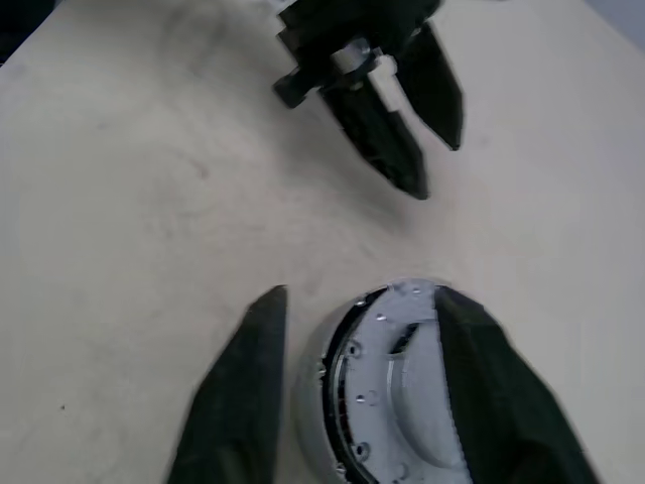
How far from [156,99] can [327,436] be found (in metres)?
0.163

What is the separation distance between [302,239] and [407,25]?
0.100 metres

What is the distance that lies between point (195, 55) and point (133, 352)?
15.1 cm

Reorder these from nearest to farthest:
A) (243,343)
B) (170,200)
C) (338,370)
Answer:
1. (243,343)
2. (338,370)
3. (170,200)

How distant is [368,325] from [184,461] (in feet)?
0.258

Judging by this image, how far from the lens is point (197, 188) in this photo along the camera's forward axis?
0.177 metres

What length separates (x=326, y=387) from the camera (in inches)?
4.67

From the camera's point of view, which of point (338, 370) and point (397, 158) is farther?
point (397, 158)

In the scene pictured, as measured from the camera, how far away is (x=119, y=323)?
0.468 feet

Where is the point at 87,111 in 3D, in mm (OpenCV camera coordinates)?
(-100, -57, 171)

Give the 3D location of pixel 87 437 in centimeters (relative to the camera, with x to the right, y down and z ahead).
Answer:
(-7.4, 6.3, 12.6)

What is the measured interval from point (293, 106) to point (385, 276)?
3.63 inches

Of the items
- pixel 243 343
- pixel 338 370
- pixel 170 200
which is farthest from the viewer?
pixel 170 200

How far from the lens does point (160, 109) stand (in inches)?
7.29

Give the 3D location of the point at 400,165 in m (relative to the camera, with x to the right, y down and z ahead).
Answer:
(0.039, -0.036, 0.188)

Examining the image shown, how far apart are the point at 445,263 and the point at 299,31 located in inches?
5.36

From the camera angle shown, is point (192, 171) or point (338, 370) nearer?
point (338, 370)

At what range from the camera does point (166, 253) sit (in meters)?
0.160

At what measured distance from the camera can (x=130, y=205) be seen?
0.532ft

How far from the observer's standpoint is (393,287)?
0.130 meters

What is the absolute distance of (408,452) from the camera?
118mm

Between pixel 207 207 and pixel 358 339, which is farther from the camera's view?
pixel 207 207

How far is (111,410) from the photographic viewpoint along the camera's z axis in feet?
0.431
